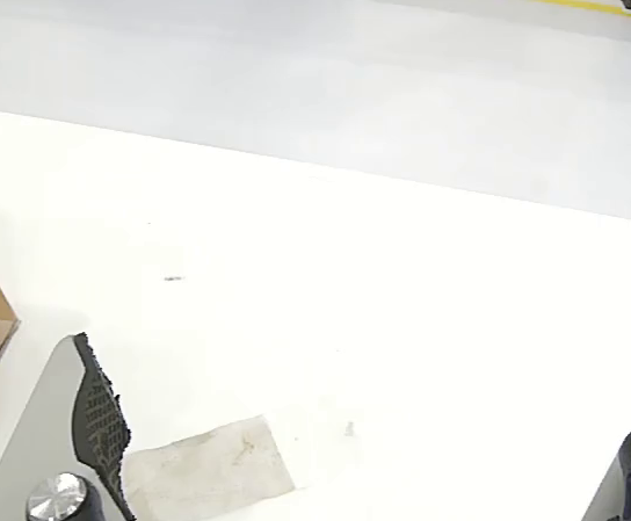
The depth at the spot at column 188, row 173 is 467mm.
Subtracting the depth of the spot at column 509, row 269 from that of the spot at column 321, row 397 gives -70mm.
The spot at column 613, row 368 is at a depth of 337mm.
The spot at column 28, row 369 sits 341mm from the camera.
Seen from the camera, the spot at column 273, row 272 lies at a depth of 393mm.
